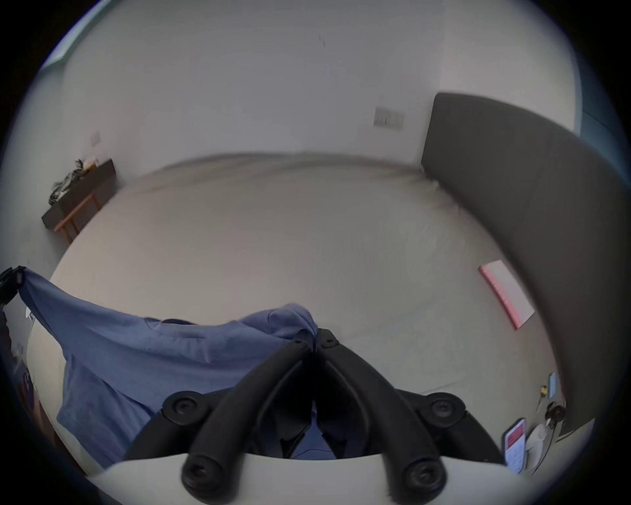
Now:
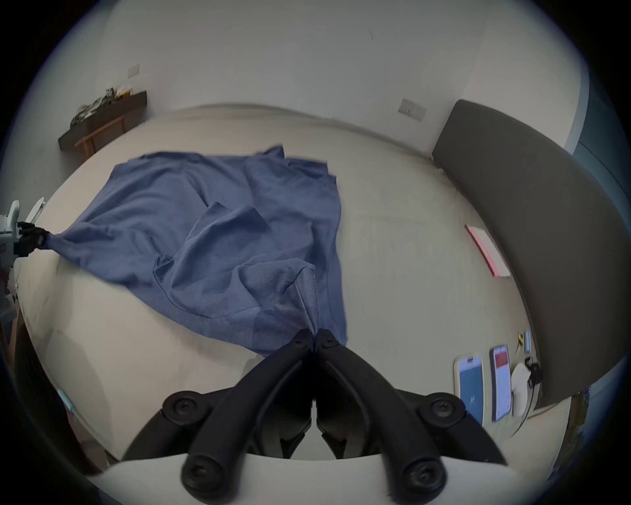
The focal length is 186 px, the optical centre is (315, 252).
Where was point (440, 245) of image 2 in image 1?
[451, 325]
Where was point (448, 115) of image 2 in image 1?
[429, 114]
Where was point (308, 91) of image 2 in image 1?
[270, 127]
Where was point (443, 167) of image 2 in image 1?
[437, 178]
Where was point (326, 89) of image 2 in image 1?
[288, 120]
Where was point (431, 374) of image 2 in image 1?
hidden
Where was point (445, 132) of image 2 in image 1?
[430, 135]
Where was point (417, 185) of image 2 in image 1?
[415, 226]
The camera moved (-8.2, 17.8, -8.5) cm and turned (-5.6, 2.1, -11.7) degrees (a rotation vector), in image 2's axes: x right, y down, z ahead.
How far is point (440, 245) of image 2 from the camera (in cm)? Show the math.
Same point in image 1: (451, 325)
Lens distortion: too large to triangulate
Depth ~ 38.9 cm
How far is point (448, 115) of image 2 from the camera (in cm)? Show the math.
Same point in image 1: (429, 114)
Lens distortion: too large to triangulate
Depth ~ 79.5 cm
